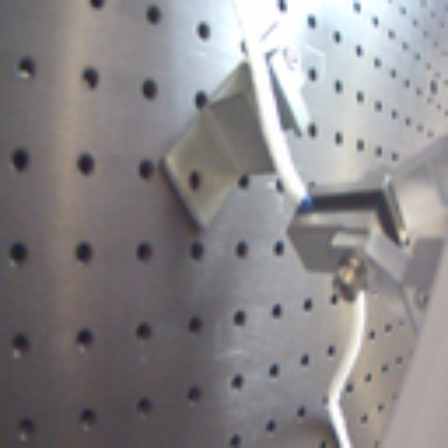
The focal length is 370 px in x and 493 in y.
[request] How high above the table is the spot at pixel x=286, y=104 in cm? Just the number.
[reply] 2.6
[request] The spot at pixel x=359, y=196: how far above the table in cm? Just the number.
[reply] 6.5
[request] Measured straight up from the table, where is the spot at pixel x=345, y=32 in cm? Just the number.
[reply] 0.0
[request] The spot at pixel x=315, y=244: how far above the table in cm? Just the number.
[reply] 5.0
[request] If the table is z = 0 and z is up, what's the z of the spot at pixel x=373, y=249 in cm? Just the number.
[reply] 8.0
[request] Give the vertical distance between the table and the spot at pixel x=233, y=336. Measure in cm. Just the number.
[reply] 0.0
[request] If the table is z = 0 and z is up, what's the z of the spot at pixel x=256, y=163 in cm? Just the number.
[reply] 1.6
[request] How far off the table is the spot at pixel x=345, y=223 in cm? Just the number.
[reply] 6.6
